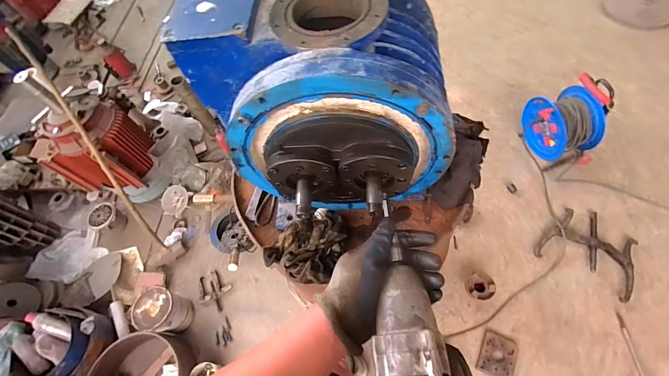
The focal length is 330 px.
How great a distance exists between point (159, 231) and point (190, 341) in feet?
2.048

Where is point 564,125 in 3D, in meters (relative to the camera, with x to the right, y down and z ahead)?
(1.039, -0.284, 1.509)

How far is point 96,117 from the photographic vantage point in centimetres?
148.1

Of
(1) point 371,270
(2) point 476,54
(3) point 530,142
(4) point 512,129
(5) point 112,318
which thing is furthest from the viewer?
(2) point 476,54

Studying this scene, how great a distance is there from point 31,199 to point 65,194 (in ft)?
0.523

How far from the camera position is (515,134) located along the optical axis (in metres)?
1.881

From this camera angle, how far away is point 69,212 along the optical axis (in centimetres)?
189.6

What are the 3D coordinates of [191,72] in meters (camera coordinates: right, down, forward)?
(-0.210, -0.170, 0.489)

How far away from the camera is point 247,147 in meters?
0.526

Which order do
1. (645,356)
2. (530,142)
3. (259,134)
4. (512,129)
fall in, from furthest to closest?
(512,129) → (530,142) → (645,356) → (259,134)

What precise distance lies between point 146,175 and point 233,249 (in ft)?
2.067

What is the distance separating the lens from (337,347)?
377 millimetres

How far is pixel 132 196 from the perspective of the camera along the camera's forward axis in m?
1.673

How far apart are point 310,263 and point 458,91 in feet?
5.442

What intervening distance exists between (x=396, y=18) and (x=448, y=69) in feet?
5.977

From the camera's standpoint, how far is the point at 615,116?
1.780m

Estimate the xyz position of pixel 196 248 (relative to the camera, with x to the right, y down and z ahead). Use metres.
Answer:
(-0.729, 0.320, 1.768)

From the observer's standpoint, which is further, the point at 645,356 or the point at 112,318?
the point at 112,318

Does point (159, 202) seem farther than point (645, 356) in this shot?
Yes

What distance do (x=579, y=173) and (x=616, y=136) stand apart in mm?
336

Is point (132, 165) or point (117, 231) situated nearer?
point (132, 165)

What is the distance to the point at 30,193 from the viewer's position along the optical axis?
187.9 centimetres

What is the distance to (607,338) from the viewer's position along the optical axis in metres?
1.348
